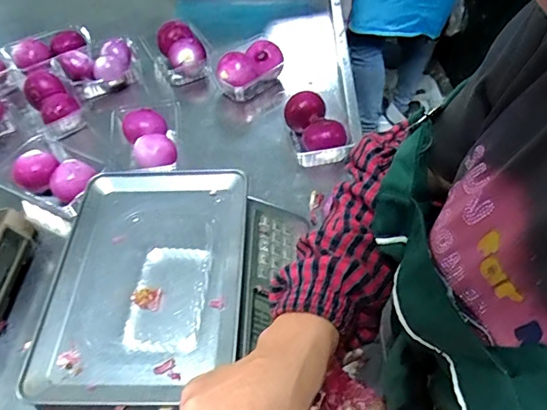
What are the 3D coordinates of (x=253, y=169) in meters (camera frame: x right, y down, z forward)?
(-0.035, -0.063, 0.817)

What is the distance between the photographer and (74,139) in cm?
91.5

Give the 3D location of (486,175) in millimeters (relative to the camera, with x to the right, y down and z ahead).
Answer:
(128, -18, 273)

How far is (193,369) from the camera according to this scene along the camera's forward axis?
1.633 feet

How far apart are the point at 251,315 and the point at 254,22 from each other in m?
0.932

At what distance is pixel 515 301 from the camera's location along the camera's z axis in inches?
9.39

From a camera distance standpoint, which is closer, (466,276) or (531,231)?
(531,231)

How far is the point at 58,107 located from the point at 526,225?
85.6cm

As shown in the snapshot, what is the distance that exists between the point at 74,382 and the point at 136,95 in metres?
0.709

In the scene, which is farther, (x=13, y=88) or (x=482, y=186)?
(x=13, y=88)

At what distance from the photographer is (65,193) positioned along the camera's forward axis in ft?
2.495

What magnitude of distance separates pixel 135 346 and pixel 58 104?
56.2cm

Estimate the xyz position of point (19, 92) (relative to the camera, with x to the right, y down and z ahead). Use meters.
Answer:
(-0.595, -0.265, 1.059)

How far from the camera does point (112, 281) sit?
57.3cm

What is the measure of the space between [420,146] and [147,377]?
1.227 feet

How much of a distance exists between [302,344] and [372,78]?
1571 mm

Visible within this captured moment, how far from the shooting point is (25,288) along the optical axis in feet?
2.237

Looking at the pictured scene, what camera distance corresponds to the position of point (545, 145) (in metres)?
0.233

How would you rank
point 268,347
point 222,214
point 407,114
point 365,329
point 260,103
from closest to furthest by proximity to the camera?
point 268,347, point 365,329, point 222,214, point 260,103, point 407,114

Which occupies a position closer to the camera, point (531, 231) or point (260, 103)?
point (531, 231)

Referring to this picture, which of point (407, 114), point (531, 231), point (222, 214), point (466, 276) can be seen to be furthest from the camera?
point (407, 114)

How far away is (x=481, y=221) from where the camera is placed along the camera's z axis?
265 mm

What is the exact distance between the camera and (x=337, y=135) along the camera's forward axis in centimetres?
79.1
